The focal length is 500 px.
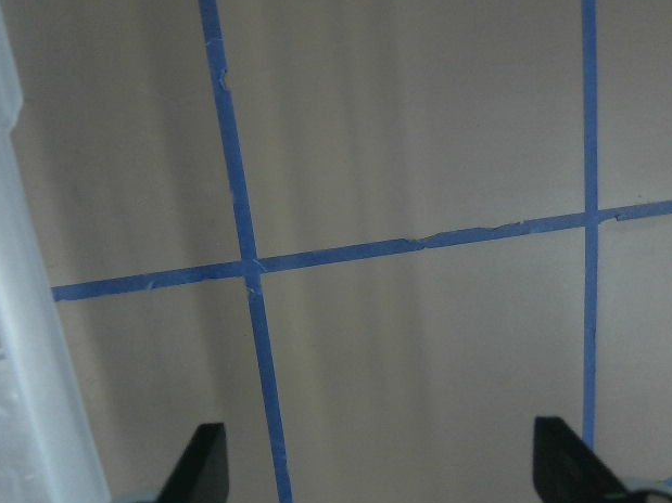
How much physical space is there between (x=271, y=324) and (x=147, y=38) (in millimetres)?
187

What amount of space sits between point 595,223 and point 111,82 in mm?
325

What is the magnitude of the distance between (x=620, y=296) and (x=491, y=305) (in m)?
0.10

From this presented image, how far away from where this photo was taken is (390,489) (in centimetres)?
38.1

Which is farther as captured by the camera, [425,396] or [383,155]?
[425,396]

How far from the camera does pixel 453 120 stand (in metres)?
0.32

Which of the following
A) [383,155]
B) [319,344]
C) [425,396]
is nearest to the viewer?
[383,155]

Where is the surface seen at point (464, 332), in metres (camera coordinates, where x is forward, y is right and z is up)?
(0.358, 0.091, -0.057)

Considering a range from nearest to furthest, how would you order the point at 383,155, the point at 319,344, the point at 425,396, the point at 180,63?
the point at 180,63
the point at 383,155
the point at 319,344
the point at 425,396

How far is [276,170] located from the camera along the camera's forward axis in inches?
12.27

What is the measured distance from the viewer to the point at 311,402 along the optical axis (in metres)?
0.35

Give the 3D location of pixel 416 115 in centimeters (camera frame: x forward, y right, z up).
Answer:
(31.6, 5.0, 8.5)

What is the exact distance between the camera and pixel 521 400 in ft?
1.24

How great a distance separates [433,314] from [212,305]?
0.15 metres

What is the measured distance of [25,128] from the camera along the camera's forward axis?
0.935 ft

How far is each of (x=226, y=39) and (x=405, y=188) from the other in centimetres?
14.0

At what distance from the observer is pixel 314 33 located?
0.969 feet

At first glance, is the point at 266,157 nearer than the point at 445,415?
Yes

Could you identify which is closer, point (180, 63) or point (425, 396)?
point (180, 63)

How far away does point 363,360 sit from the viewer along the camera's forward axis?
35.1 centimetres

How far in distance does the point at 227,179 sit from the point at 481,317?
0.20 metres

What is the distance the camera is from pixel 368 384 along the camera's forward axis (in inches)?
14.02

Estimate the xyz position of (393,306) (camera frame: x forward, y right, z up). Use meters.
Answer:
(0.345, 0.039, -0.037)
